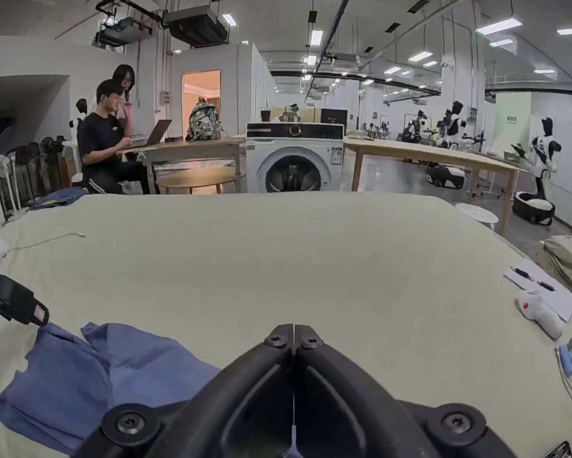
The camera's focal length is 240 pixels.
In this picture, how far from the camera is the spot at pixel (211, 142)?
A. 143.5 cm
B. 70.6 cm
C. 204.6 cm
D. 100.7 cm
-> A. 143.5 cm
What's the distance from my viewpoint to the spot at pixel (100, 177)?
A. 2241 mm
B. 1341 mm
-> B. 1341 mm
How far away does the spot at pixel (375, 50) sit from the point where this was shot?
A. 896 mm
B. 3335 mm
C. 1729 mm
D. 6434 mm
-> D. 6434 mm
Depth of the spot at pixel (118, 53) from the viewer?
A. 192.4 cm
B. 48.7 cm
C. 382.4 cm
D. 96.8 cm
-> C. 382.4 cm
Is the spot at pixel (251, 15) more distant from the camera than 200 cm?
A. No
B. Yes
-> B. Yes
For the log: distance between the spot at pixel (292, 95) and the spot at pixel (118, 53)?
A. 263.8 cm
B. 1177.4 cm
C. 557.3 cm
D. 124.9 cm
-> C. 557.3 cm
